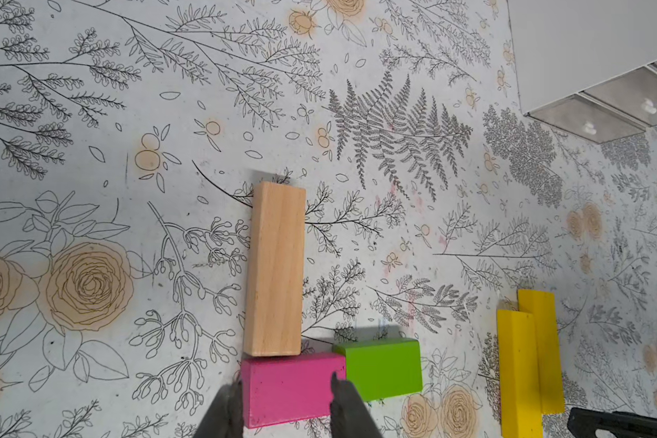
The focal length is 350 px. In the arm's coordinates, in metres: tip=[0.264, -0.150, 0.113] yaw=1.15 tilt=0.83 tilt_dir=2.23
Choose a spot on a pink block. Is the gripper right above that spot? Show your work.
Pink block: at (287, 384)
Where the gripper would land: (189, 346)
Gap right in the image ~ 0.049 m
Gap up in the image ~ -0.019 m
Image right, in the arm's axes = (cos(yaw), sin(yaw)) = (cos(1.15), sin(1.15)) = (0.408, 0.913)
Image up, in the arm's axes = (-sin(yaw), cos(yaw)) = (-0.913, 0.408)
Move = gap right * image right + gap up * image up = 0.049 * (0.408, 0.913) + (-0.019) * (-0.913, 0.408) = (0.037, 0.037) m
Target = tip + move = (0.264, -0.150) + (0.037, 0.037) = (0.301, -0.113) m
Distance to move = sqrt(0.037**2 + 0.037**2) = 0.052 m
Lined up (within 0.02 m)? 0.052 >= 0.02, so no
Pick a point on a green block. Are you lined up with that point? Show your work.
Green block: at (381, 362)
Where the gripper would land: (189, 346)
Gap right in the image ~ 0.114 m
Gap up in the image ~ -0.013 m
Image right, in the arm's axes = (cos(yaw), sin(yaw)) = (cos(1.15), sin(1.15)) = (0.408, 0.913)
Image up, in the arm's axes = (-sin(yaw), cos(yaw)) = (-0.913, 0.408)
Move = gap right * image right + gap up * image up = 0.114 * (0.408, 0.913) + (-0.013) * (-0.913, 0.408) = (0.058, 0.099) m
Target = tip + move = (0.264, -0.150) + (0.058, 0.099) = (0.322, -0.051) m
Distance to move = sqrt(0.058**2 + 0.099**2) = 0.115 m
Lined up (within 0.02 m)? 0.115 >= 0.02, so no
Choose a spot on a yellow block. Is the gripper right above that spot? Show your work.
Yellow block: at (535, 301)
Where the gripper would land: (189, 346)
Gap right in the image ~ 0.288 m
Gap up in the image ~ 0.018 m
Image right, in the arm's axes = (cos(yaw), sin(yaw)) = (cos(1.15), sin(1.15)) = (0.408, 0.913)
Image up, in the arm's axes = (-sin(yaw), cos(yaw)) = (-0.913, 0.408)
Move = gap right * image right + gap up * image up = 0.288 * (0.408, 0.913) + 0.018 * (-0.913, 0.408) = (0.101, 0.270) m
Target = tip + move = (0.264, -0.150) + (0.101, 0.270) = (0.365, 0.120) m
Distance to move = sqrt(0.101**2 + 0.270**2) = 0.288 m
Lined up (within 0.02 m)? 0.288 >= 0.02, so no
